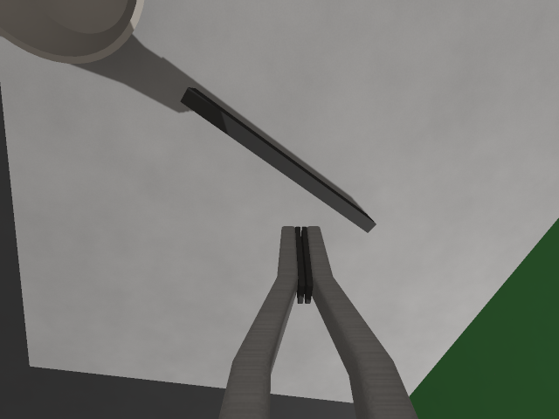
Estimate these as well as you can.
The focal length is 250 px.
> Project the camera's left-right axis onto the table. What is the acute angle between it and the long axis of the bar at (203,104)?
36 degrees
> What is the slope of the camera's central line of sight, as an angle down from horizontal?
65 degrees
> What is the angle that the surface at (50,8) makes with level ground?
0 degrees
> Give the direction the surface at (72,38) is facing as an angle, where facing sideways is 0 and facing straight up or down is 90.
37 degrees
